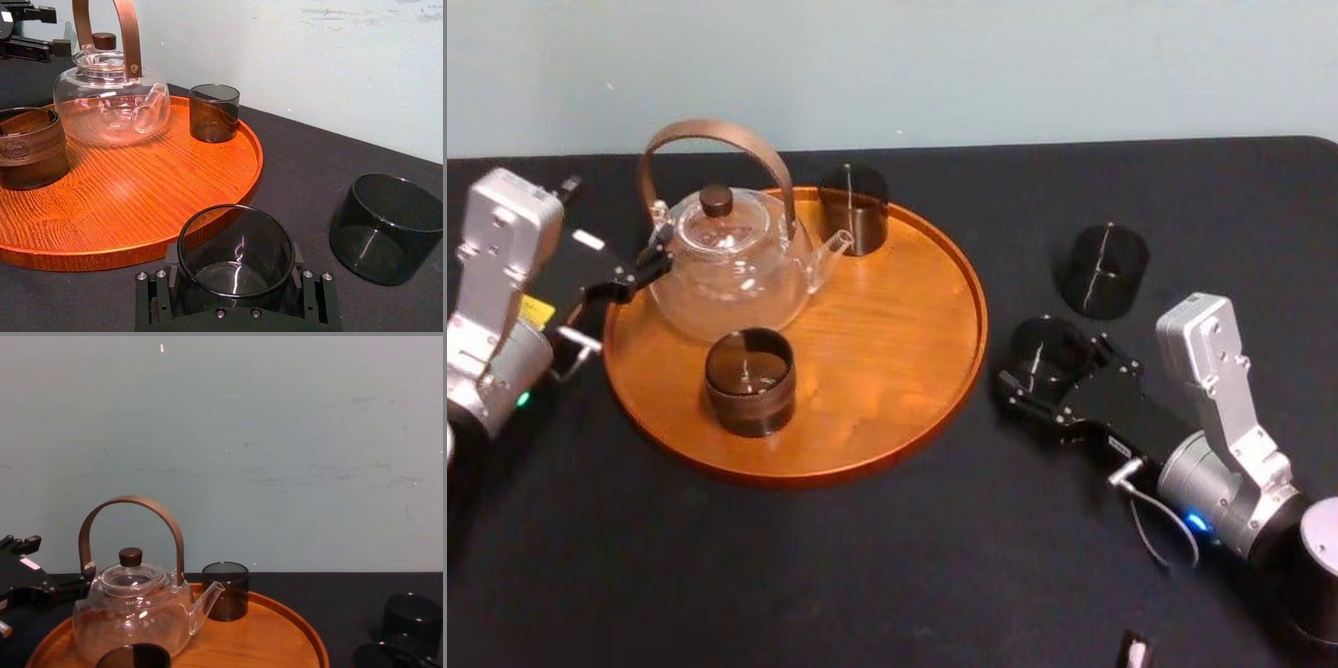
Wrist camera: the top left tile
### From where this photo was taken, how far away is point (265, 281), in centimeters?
18.9cm.

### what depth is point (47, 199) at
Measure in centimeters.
25.2cm.

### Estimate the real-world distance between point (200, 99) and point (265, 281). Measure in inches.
9.0in.

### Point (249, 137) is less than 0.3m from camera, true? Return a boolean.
False

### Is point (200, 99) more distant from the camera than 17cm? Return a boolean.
True

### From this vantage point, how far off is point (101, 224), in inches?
9.1in.

